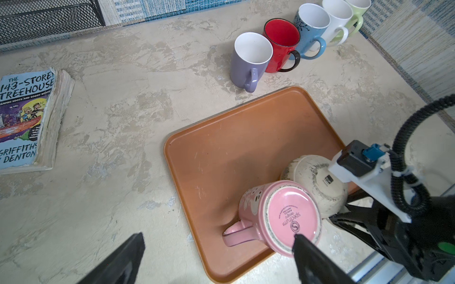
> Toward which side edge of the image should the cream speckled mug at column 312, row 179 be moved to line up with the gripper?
left
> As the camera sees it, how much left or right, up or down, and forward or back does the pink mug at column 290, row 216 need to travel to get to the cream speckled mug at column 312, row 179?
59 millimeters to the right, 31 millimeters up, 52 millimeters forward
